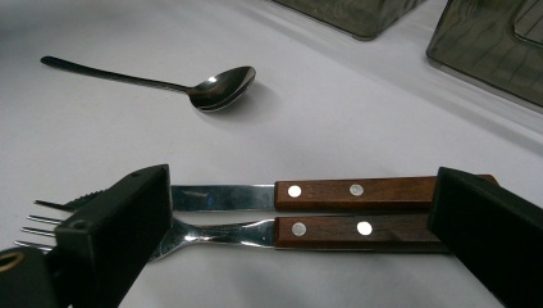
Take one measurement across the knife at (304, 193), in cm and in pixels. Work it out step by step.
True size ~ 1.3 cm
Edges: (304, 181), (304, 211)
Size in pixels = 211 - 181 = 30 px
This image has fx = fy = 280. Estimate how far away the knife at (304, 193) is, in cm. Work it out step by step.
Depth = focal length * true size / size in pixels = 280 * 1.3 / 30 = 12.1 cm
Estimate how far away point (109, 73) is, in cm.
20.4
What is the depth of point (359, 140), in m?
0.151
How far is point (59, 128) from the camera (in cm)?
17.5
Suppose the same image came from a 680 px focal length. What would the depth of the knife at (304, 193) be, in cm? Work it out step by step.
Depth = focal length * true size / size in pixels = 680 * 1.3 / 30 = 29.5 cm
